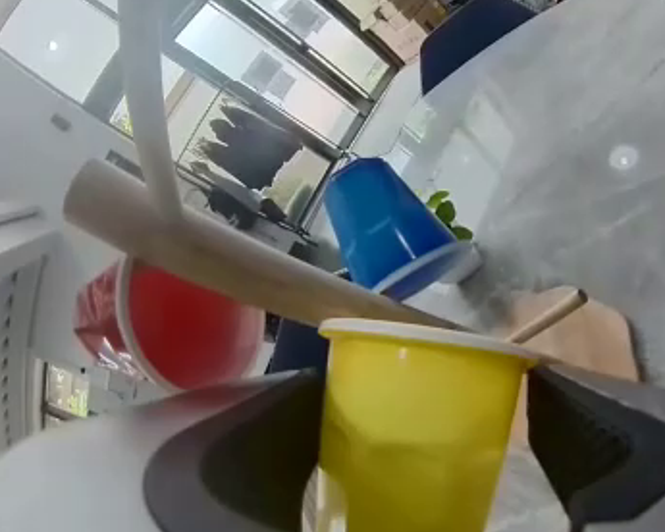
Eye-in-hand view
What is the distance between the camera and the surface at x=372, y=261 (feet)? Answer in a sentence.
The distance from the camera to the surface at x=372, y=261 is 0.4 feet.
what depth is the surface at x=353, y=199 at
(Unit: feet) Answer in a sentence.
The surface at x=353, y=199 sits 0.5 feet from the camera.
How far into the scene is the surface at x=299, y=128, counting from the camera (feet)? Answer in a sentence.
From the viewpoint of this photo, the surface at x=299, y=128 is 10.5 feet away.
